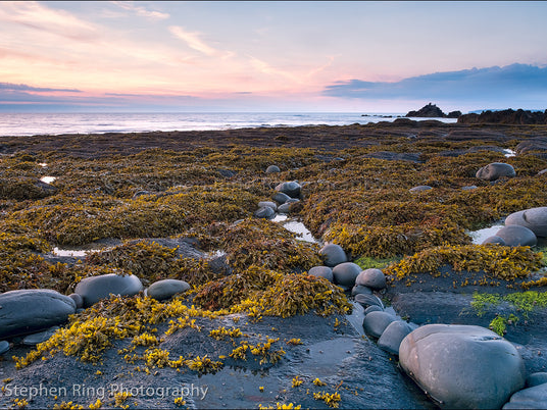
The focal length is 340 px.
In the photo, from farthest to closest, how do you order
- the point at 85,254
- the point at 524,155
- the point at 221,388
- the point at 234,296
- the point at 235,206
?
the point at 524,155, the point at 235,206, the point at 85,254, the point at 234,296, the point at 221,388

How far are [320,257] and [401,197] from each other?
133 inches

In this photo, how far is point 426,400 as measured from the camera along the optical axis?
92.5 inches

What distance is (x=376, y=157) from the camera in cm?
1407

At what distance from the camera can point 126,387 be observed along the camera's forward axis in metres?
2.21

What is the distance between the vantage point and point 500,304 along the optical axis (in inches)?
135

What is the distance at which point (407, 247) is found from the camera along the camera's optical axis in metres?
4.91

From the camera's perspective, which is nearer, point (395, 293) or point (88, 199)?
point (395, 293)

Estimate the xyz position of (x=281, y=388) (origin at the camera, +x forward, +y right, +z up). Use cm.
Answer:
(230, 5, -122)

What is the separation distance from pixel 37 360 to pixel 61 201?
5961 mm

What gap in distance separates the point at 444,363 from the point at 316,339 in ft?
3.18

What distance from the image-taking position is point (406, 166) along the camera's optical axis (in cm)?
1182

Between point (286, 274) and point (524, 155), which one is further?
point (524, 155)

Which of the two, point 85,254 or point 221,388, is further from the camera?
point 85,254

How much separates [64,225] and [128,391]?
4546mm

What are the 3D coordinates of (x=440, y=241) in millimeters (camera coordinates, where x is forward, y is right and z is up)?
(5020, 2400, -521)

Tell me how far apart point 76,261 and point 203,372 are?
10.6 feet

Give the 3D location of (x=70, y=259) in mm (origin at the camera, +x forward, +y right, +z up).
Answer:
(4737, -2836, -764)

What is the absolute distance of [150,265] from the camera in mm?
4531

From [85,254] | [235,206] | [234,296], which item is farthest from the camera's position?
[235,206]

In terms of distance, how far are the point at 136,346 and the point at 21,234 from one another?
4068 millimetres

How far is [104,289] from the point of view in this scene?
364cm

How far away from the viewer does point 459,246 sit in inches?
178
